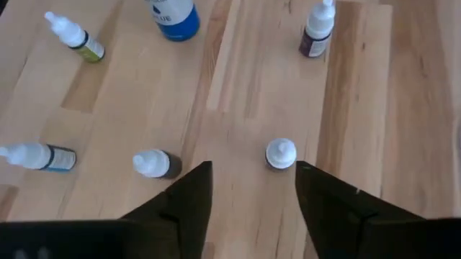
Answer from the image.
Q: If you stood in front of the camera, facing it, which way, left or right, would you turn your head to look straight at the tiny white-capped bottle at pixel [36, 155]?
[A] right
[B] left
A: A
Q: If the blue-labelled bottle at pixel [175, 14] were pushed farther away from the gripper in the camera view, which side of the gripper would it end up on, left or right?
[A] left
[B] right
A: A
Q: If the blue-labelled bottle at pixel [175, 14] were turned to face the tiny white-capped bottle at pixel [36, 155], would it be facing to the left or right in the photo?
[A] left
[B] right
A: A
